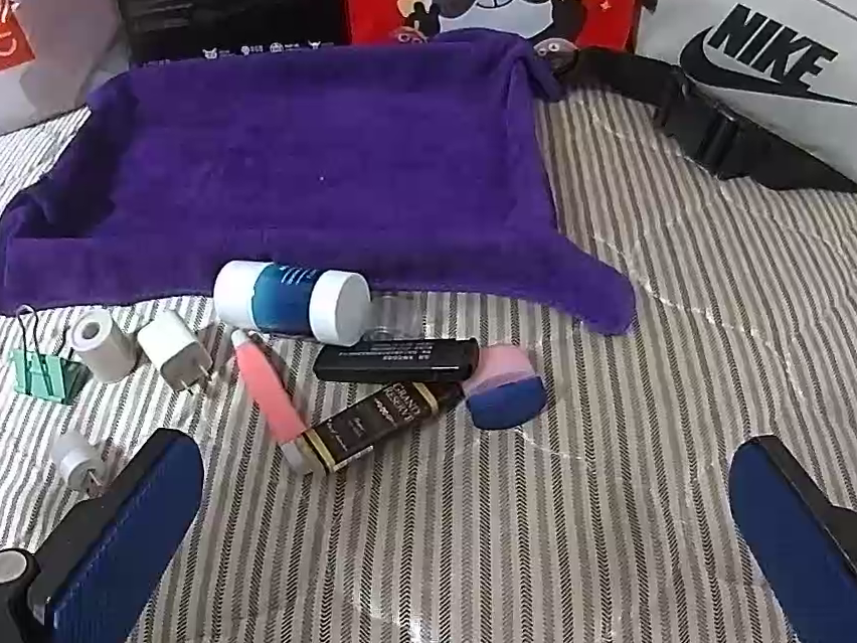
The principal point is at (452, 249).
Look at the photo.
<question>Output the position of the blue-pink eraser relative to the camera: x, y, z in m, axes x right, y down, z forward.</question>
<answer>0.018, 0.060, 0.268</answer>
